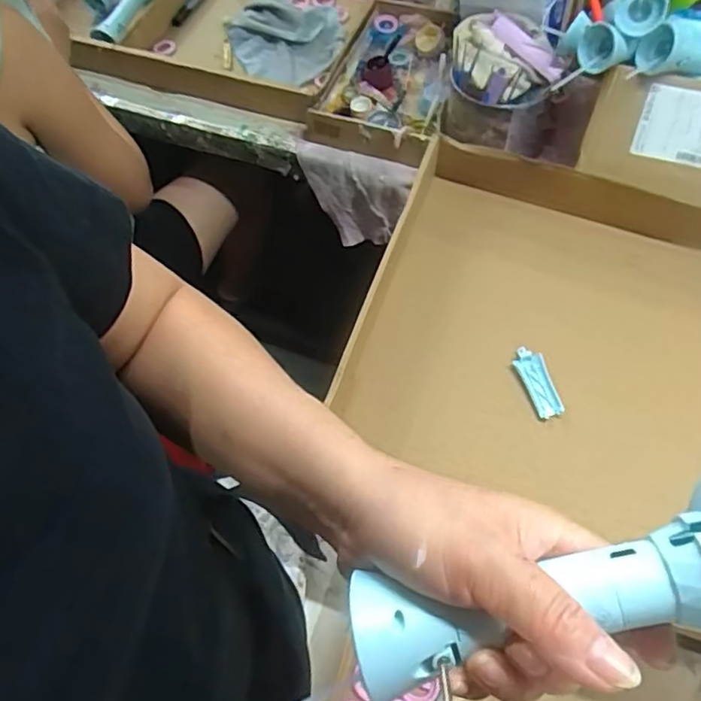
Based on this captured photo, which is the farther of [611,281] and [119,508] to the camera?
[611,281]

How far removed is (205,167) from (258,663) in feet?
2.87

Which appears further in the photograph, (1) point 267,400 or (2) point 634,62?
(2) point 634,62

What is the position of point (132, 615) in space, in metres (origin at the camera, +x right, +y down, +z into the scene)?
(-0.087, 0.106, 0.237)

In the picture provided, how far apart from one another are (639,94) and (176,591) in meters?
0.67

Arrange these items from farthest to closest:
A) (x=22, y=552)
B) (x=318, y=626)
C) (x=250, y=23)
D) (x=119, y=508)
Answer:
1. (x=250, y=23)
2. (x=318, y=626)
3. (x=119, y=508)
4. (x=22, y=552)

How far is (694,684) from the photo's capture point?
530mm

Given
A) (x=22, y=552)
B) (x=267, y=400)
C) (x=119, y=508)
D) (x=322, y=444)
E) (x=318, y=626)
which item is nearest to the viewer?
(x=22, y=552)

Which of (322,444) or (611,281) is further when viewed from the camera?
(611,281)

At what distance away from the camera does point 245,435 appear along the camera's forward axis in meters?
0.30

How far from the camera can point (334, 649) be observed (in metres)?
0.56

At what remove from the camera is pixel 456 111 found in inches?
31.43

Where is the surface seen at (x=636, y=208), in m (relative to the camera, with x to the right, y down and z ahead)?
(0.297, -0.147, 0.615)

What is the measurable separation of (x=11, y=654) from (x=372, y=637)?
0.12 meters

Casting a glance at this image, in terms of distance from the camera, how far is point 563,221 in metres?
0.65

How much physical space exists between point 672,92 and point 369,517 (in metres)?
0.64

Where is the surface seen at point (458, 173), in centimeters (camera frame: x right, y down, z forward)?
(12.0, -19.7, 66.0)

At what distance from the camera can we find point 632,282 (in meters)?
0.61

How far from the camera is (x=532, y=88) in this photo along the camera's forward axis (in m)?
0.74

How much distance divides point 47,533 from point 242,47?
1003 millimetres

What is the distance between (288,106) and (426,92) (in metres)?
0.21

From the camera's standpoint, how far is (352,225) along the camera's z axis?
0.94 meters

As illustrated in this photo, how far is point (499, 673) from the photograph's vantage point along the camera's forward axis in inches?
8.45
